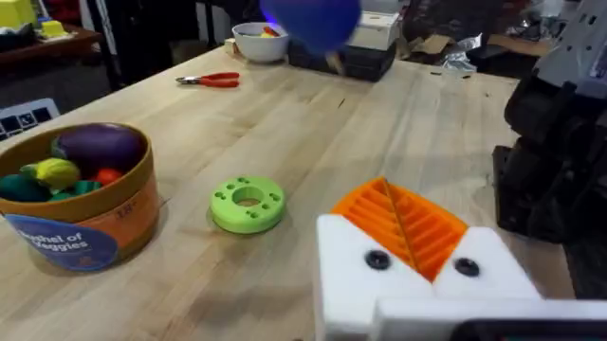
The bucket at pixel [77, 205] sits 28.1 centimetres from the camera.
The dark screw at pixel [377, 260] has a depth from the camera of 11.4 centimetres.
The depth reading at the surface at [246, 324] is 30.0 centimetres.
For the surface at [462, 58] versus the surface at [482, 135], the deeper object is the surface at [462, 58].
